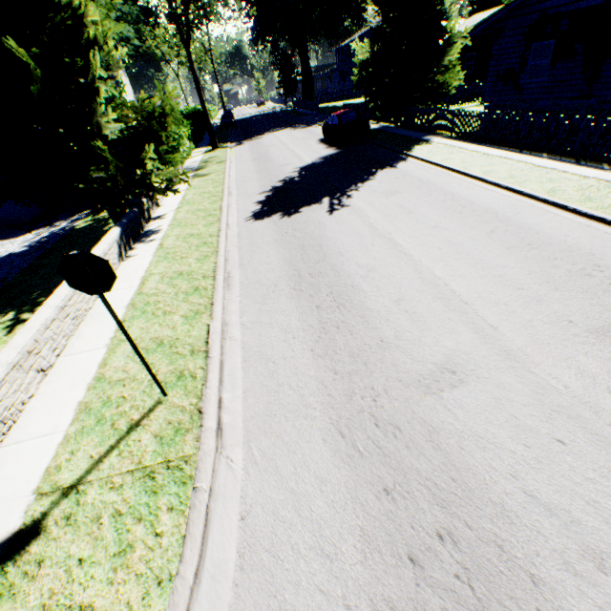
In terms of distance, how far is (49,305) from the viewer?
5.77m

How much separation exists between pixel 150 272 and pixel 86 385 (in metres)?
3.79

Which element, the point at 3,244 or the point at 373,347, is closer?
the point at 373,347

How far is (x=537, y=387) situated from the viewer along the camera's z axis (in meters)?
3.87

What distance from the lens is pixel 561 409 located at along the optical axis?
3.60 metres

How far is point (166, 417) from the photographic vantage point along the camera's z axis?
419cm

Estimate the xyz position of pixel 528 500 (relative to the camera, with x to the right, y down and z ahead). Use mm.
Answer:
(2132, 1867, 2922)

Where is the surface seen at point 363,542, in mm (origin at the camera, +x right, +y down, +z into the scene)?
(536, 2202, 2836)

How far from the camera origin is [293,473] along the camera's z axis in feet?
11.4

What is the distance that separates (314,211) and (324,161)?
24.8 feet

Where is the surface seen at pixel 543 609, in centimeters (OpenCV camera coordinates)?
(182, 233, 234)

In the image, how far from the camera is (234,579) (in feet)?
9.03

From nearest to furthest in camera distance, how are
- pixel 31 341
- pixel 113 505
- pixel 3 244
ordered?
pixel 113 505 → pixel 31 341 → pixel 3 244

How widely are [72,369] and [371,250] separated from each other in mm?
6553

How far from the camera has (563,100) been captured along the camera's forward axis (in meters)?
15.0

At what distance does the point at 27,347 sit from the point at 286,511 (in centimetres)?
490

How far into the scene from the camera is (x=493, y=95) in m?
17.5

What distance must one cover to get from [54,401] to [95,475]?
186 cm

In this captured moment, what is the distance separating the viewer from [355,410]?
3.99 metres

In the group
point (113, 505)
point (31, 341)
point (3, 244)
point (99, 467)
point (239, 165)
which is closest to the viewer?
point (113, 505)

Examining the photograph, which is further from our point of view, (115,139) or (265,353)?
(115,139)

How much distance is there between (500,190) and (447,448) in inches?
360

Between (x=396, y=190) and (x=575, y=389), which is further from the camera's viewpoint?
(x=396, y=190)
